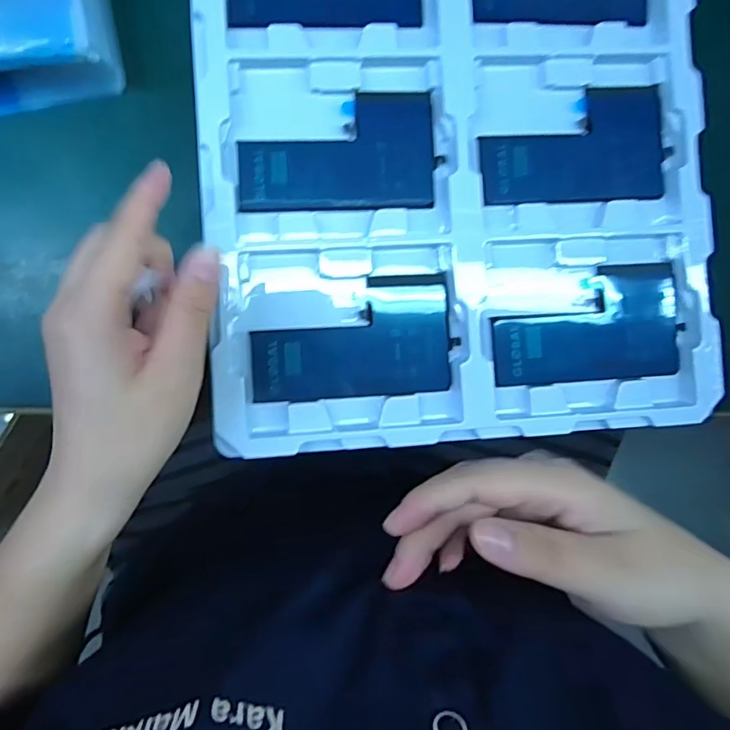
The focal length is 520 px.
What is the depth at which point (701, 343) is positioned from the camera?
319 mm

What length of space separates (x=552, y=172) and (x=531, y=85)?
0.166 ft

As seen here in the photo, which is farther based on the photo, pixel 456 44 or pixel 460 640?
pixel 456 44

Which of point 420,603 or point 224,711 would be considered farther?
point 420,603

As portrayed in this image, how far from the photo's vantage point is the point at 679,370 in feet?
1.065

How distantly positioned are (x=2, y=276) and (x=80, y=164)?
0.083 meters

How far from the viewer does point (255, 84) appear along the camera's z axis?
0.259 m

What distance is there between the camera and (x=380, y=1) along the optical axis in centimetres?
26.9

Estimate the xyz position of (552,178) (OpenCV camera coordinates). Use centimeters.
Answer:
(10.5, -10.8, 30.0)

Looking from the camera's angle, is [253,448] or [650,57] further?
[650,57]

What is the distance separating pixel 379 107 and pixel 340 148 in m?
0.033

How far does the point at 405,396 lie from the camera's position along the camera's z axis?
0.295 m

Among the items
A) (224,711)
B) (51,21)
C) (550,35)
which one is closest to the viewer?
(224,711)

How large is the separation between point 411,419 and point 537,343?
8.3cm

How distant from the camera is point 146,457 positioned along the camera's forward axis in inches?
8.38

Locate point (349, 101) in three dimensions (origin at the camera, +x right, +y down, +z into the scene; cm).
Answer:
(-0.9, -14.7, 27.2)

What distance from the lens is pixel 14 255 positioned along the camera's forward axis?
28.3 cm

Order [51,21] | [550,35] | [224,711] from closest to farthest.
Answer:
1. [224,711]
2. [51,21]
3. [550,35]

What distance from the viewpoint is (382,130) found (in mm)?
278

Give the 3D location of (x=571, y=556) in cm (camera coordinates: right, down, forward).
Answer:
(7.7, 7.1, 22.3)

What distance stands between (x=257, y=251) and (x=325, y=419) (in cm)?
9.8

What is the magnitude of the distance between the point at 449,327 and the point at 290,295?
0.295 ft

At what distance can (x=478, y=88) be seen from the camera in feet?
0.927
